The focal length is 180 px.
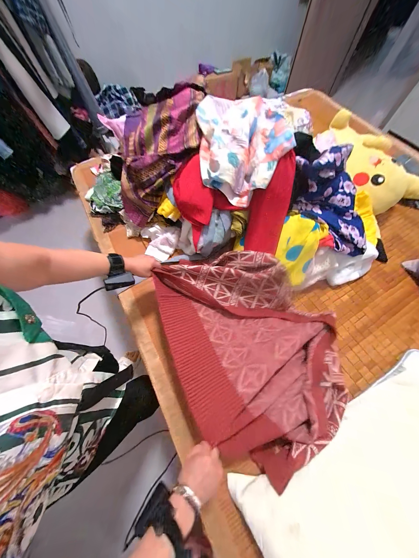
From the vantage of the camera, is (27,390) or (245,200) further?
(245,200)

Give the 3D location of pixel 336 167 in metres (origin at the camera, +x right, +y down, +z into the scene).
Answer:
(0.401, -0.351, 0.563)

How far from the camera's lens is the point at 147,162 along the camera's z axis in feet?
2.110

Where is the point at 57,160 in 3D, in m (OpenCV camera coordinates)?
(-1.046, -0.811, 1.227)

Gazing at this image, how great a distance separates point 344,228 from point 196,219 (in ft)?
1.700

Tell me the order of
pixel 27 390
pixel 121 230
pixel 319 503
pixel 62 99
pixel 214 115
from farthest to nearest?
pixel 62 99
pixel 121 230
pixel 214 115
pixel 319 503
pixel 27 390

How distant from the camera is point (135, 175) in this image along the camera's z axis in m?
0.670

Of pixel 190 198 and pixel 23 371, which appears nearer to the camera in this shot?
pixel 23 371

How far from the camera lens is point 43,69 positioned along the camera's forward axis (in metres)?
0.920

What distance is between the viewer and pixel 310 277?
652mm

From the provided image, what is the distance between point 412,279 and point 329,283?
0.343 m

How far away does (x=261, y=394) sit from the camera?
1.574 ft

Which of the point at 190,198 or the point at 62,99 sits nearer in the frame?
the point at 190,198

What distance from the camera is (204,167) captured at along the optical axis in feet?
1.939

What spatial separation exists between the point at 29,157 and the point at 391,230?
84.19 inches

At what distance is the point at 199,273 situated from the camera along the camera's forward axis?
62.8 cm

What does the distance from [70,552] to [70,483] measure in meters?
0.492

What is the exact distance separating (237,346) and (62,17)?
1.952 m

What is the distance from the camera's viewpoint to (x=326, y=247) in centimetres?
60.2

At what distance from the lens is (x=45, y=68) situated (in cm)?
91.7

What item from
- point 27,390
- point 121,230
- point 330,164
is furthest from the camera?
point 121,230

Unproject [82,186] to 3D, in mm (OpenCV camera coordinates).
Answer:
(-639, -464, 898)

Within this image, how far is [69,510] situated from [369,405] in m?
1.019
